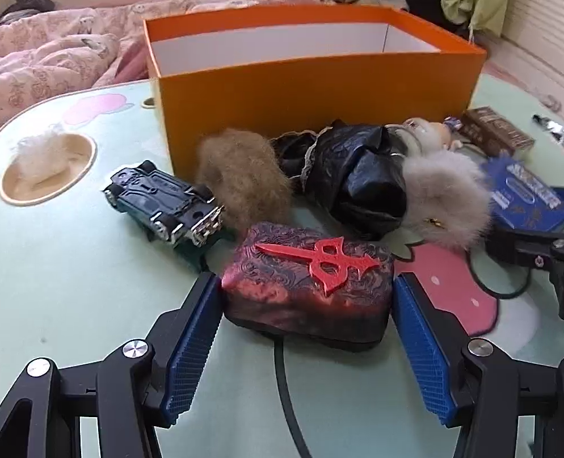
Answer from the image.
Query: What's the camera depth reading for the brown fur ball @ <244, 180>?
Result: 5.9 inches
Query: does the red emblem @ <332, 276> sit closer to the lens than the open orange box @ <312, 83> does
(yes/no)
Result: yes
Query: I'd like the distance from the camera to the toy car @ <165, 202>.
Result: 5.8 inches
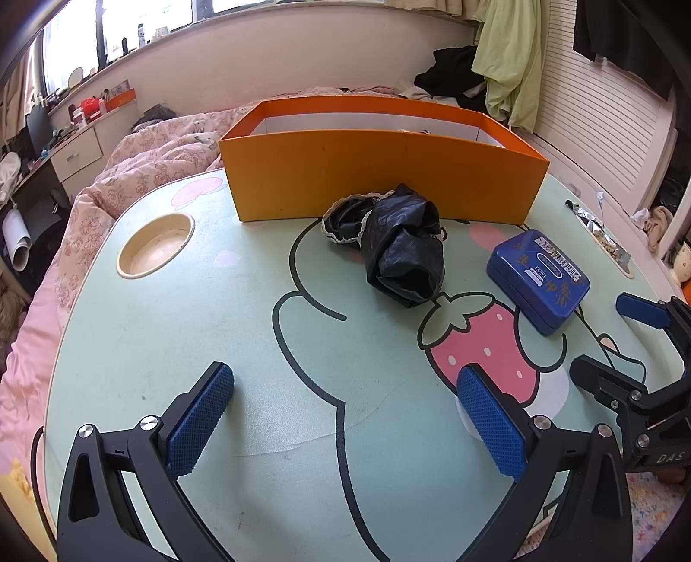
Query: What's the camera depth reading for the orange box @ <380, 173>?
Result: 6.3 inches
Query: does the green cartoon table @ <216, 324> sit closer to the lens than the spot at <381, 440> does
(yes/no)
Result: no
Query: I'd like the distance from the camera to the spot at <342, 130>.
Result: 5.3 inches
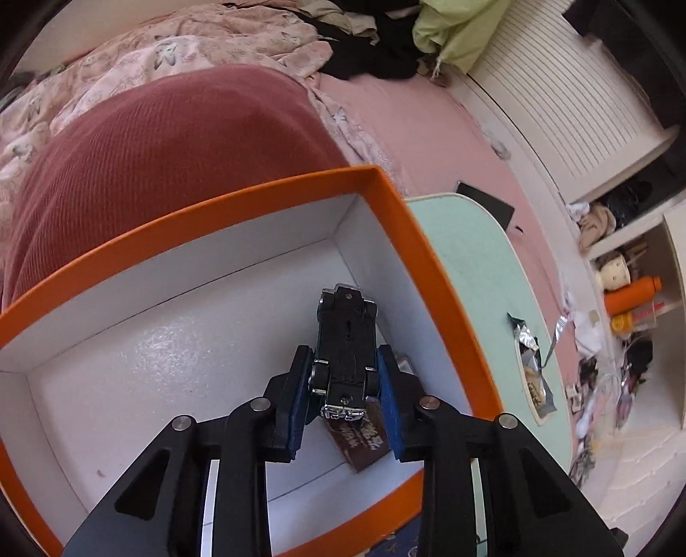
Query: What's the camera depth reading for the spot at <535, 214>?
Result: 24.3 inches
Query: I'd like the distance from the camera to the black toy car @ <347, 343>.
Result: 4.7 inches
